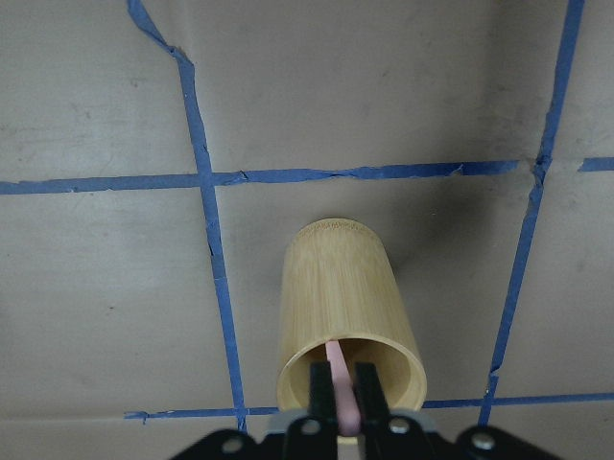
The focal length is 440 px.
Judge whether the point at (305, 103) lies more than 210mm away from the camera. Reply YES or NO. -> YES
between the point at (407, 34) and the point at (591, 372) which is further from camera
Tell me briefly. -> The point at (591, 372) is further.
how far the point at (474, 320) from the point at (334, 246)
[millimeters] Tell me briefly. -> They're about 164mm apart.
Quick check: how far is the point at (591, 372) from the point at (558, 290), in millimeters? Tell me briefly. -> It's about 110mm.
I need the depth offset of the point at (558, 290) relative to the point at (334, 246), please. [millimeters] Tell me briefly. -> Estimated 72mm.
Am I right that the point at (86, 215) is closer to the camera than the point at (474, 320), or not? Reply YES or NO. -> YES
